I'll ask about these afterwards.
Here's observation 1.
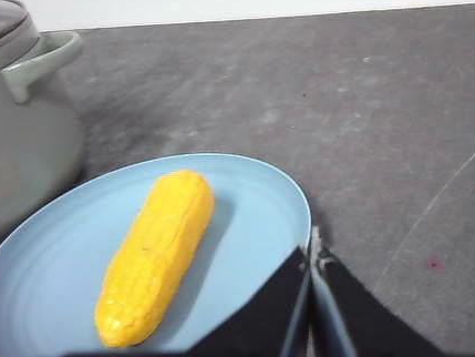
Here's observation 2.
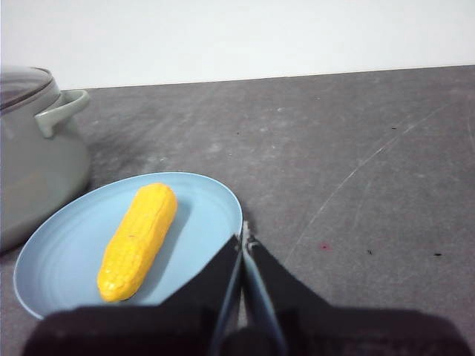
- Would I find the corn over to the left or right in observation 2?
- Left.
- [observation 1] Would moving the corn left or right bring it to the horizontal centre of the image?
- Right.
